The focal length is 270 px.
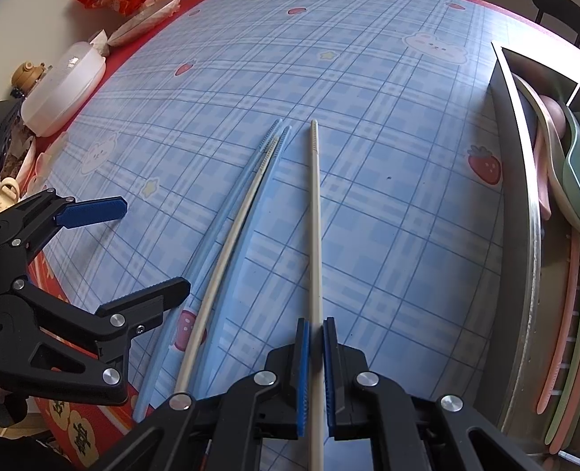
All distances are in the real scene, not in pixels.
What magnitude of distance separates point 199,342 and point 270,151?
12.7 cm

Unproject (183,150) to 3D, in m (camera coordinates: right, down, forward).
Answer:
(-0.087, -0.069, 0.203)

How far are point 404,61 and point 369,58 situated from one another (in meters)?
0.031

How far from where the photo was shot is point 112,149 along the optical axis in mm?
242

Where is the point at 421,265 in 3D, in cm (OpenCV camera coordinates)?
(6.6, 1.5, 12.7)

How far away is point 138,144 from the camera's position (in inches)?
8.95

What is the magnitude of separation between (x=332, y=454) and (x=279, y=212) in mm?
135

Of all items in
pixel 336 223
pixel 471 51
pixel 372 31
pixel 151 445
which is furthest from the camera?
pixel 372 31

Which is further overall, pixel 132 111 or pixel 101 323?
pixel 132 111

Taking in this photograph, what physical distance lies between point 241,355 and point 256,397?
67 mm

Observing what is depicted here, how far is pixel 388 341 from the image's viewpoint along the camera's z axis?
0.386 ft

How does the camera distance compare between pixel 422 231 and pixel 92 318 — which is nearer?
pixel 92 318

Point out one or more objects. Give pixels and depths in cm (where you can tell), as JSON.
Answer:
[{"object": "white lidded container", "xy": [64, 89]}, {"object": "cream chopstick", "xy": [314, 226], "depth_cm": 14.6}, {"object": "metal tray", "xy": [521, 236], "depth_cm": 9.0}, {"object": "chair", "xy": [563, 17]}]

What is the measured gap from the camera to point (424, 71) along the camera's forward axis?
180mm

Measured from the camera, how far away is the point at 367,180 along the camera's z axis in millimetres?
152

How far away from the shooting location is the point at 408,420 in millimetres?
55

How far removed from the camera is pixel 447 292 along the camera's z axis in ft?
0.388

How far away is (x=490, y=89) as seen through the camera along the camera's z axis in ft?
0.524
